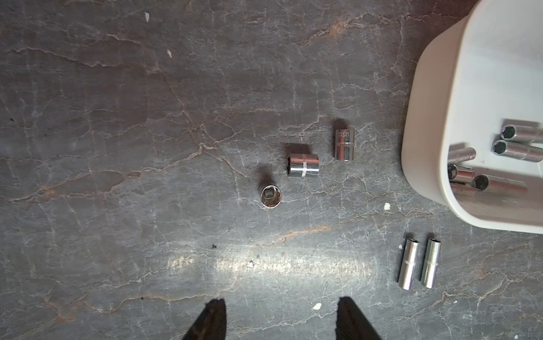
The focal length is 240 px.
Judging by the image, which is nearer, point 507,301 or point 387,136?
point 387,136

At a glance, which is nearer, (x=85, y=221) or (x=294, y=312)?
(x=85, y=221)

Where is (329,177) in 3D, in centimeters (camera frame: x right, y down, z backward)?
(5.5, 0.7, -22.1)

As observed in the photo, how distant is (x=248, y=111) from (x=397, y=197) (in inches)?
6.50

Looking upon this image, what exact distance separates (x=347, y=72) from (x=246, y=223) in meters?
0.157

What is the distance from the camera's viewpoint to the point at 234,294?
22.2cm

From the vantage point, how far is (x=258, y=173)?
0.214 metres

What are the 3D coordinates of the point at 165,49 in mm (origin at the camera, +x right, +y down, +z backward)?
(-85, -90, -196)

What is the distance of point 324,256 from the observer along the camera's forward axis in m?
0.229

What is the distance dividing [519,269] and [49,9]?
507mm

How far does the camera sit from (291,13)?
20.4cm

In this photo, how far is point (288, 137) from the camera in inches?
8.41

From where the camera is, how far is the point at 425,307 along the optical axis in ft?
0.813

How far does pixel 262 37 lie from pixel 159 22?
0.082 m

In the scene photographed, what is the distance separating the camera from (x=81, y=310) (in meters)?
0.208

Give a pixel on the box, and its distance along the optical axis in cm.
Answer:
(424,113), 18.9 cm

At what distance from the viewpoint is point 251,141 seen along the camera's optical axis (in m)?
0.210

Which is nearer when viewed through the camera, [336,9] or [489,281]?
[336,9]
